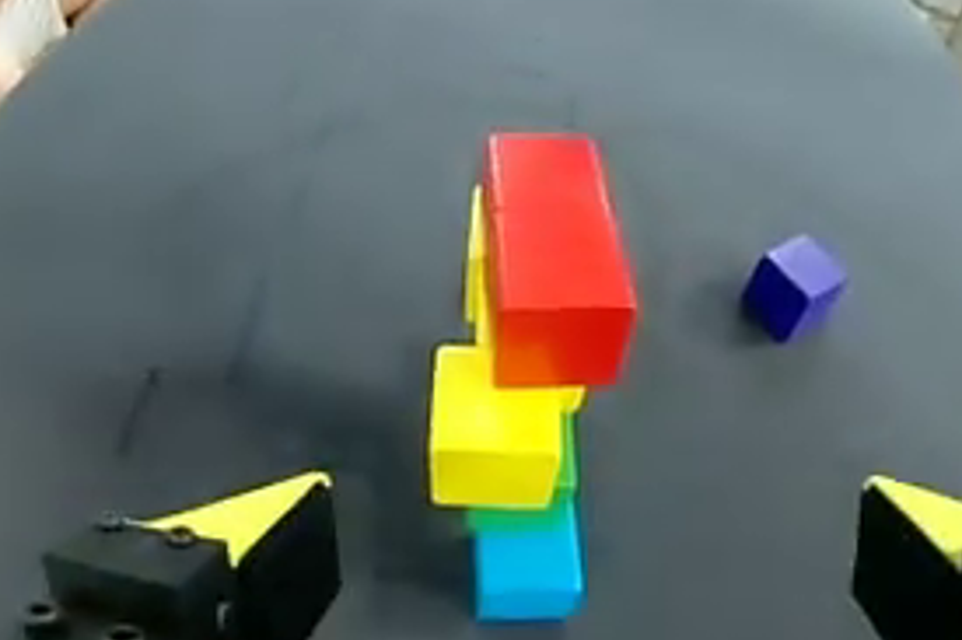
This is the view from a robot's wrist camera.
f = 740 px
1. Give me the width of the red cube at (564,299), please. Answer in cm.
3.1 cm
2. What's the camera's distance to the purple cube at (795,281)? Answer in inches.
12.1 in
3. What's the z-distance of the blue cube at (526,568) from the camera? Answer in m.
0.197 m
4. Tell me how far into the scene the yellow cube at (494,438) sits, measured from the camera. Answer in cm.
16.5 cm
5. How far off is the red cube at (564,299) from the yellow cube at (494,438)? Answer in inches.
1.5 in
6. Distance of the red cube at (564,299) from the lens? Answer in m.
0.158 m
